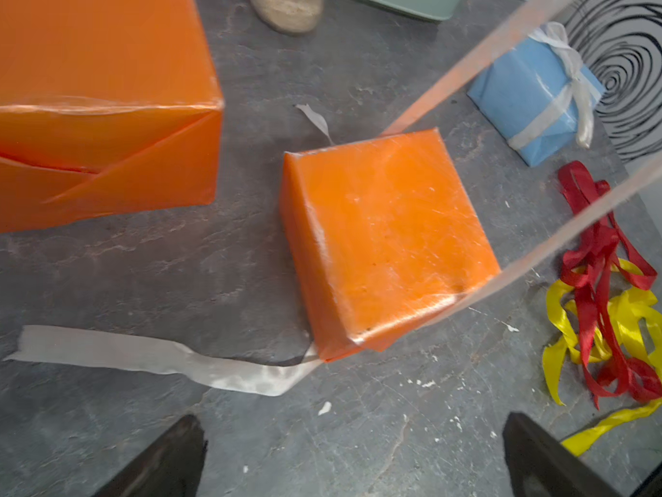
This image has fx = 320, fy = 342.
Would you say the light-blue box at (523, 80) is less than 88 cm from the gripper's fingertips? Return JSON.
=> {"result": true}
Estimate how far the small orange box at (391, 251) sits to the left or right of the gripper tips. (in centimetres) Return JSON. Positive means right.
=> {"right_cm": 2.8}
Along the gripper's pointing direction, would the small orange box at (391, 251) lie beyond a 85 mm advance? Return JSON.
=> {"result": true}
